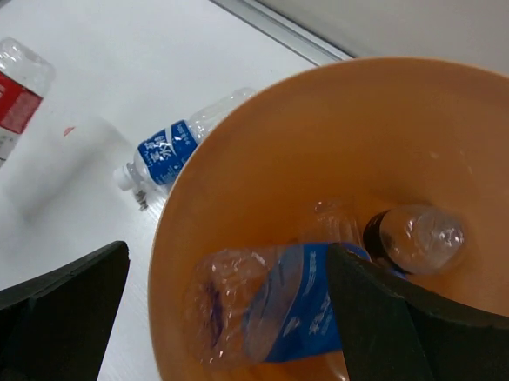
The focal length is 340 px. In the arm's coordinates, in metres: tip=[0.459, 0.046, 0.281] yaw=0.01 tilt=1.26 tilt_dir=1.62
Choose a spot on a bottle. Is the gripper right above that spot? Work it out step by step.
Bottle: pixel (162, 156)
Going straight down, the gripper lands at: (264, 308)
Gap right in the image ≈ -0.116 m
Gap up in the image ≈ 0.174 m
Image right, in the arm's axes = (cos(yaw), sin(yaw)) = (cos(0.01), sin(0.01)) = (1.000, 0.010)
Image up, in the arm's axes = (-sin(yaw), cos(yaw)) = (-0.010, 1.000)
Move = gap right × image right + gap up × image up = -0.116 × (1.000, 0.010) + 0.174 × (-0.010, 1.000) = (-0.118, 0.173) m
Target = tip + move = (0.459, 0.046) + (-0.118, 0.173) = (0.341, 0.219) m
Length of the move = √((-0.118)² + 0.173²) = 0.209 m
Lined up (within 0.02 m)? 0.209 ≥ 0.02, so no
